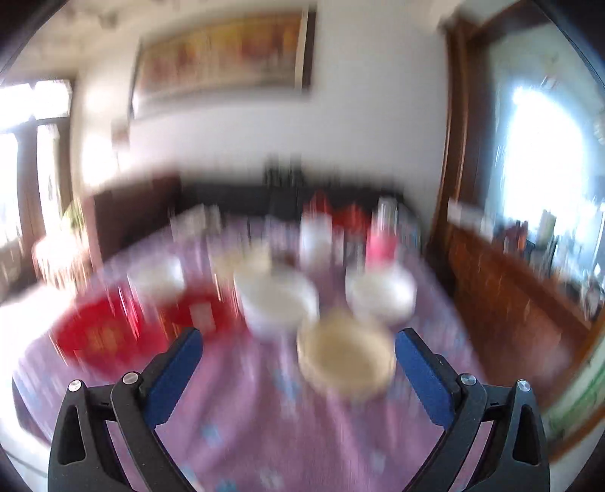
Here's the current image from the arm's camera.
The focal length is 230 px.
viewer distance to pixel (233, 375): 31.4 centimetres
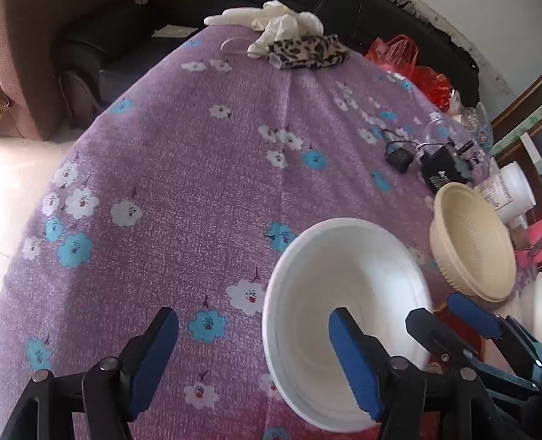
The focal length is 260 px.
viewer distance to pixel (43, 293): 10.8 centimetres
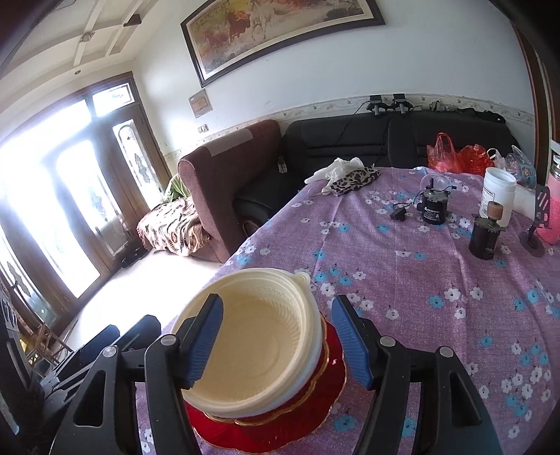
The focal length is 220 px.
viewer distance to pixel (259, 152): 156.9 centimetres
